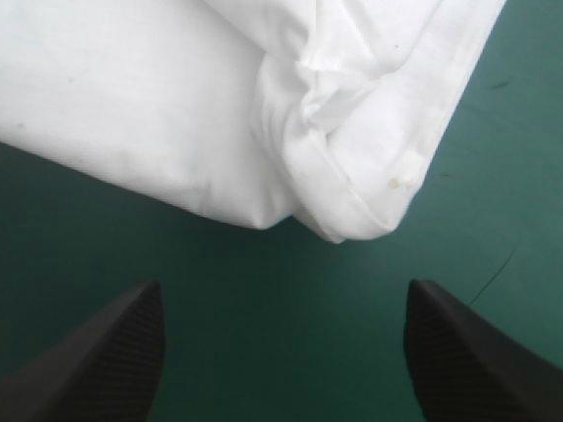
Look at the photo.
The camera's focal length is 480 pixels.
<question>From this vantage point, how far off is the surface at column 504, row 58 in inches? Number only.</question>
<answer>7.0</answer>
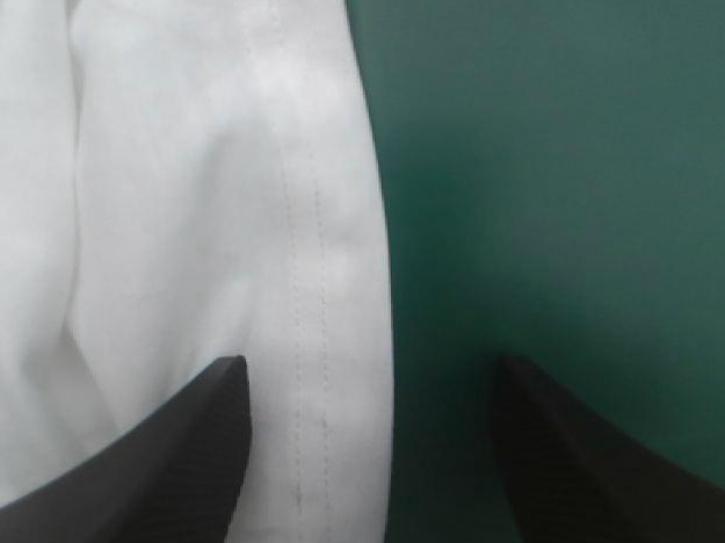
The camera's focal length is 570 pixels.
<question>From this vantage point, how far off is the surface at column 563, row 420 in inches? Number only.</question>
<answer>3.6</answer>
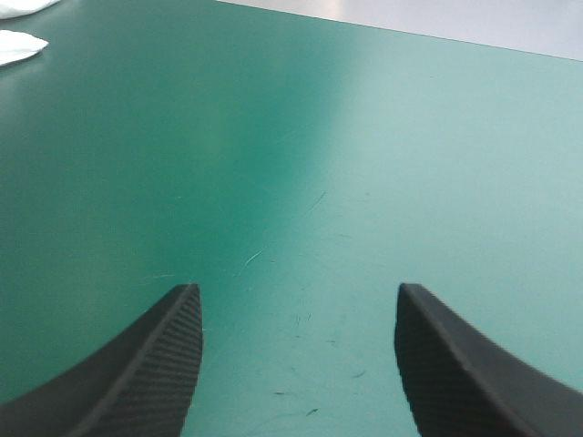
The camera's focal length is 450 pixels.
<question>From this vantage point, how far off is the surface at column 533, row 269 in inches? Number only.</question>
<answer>12.3</answer>
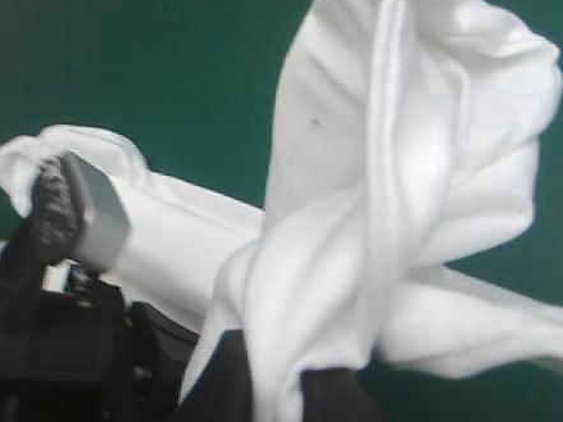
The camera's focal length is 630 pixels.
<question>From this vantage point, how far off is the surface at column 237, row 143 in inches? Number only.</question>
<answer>17.1</answer>
